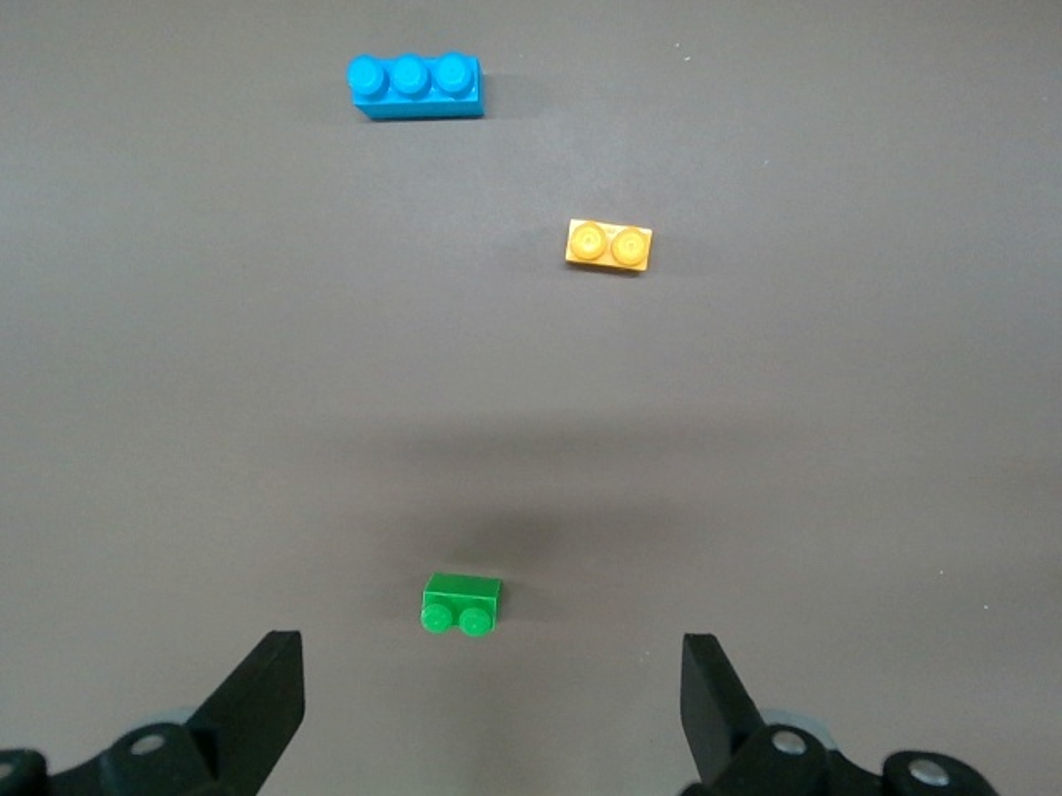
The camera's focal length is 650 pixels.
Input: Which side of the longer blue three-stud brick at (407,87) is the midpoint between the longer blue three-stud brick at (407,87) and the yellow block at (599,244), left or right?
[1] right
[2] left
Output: [1] right
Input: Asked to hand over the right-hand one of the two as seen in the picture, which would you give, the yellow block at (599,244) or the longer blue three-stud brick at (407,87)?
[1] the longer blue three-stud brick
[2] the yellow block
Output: [2] the yellow block
